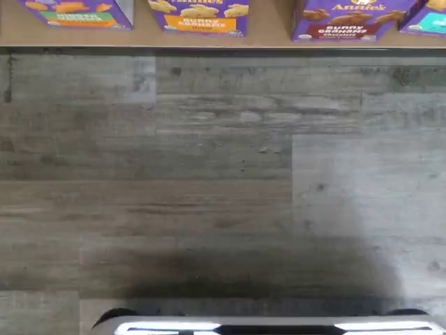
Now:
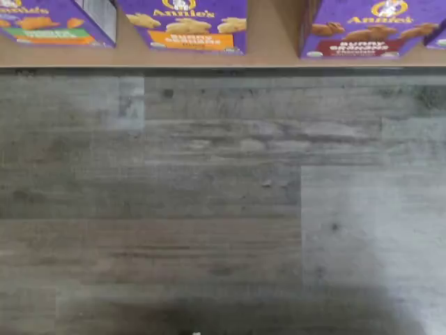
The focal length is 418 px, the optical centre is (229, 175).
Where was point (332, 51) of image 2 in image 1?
[320, 34]
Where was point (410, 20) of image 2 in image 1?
[383, 8]
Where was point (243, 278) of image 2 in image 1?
[242, 230]
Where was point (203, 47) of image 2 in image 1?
[210, 29]
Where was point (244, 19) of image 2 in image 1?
[247, 6]
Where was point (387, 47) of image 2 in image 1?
[366, 30]
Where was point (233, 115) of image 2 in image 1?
[233, 90]
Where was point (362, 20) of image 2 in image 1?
[343, 7]
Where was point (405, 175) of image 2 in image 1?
[381, 142]
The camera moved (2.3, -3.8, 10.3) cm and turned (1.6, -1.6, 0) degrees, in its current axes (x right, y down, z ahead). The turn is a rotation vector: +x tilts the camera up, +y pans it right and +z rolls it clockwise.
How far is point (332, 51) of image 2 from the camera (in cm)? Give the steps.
Match in image 1: (320, 34)
Lens distortion: small
Corrected for the turn = (320, 34) rotated by (-1.6, 1.6, 0) degrees = (331, 46)
Shift in y = 46 - 51 = -5 px, too small to triangulate
Estimated depth ≈ 55.7 cm
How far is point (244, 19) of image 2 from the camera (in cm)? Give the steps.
Match in image 1: (247, 6)
Lens distortion: small
Corrected for the turn = (247, 6) rotated by (-1.6, 1.6, 0) degrees = (258, 19)
Shift in x = 258 - 244 = 14 px
Pixels from centre = 258 - 229 = 29 px
Depth = (focal length · move right - pixels from centre · move ahead) / shift = (418 · 2.3 - 29 · 10.3) / 14 = (961.4 - 298.7) / 14 = 662.7 / 14 = 47.3 cm
